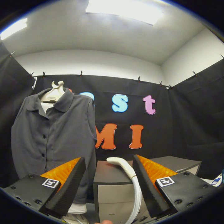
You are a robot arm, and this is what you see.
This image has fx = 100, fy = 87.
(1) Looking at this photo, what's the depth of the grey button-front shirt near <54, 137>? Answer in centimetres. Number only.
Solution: 38.3
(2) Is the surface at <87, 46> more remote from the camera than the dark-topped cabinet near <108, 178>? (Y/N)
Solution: Y
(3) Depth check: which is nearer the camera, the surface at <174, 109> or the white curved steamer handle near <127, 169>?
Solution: white curved steamer handle near <127, 169>
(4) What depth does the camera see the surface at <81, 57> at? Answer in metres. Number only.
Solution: 2.196
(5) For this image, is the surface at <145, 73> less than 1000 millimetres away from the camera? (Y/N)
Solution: N
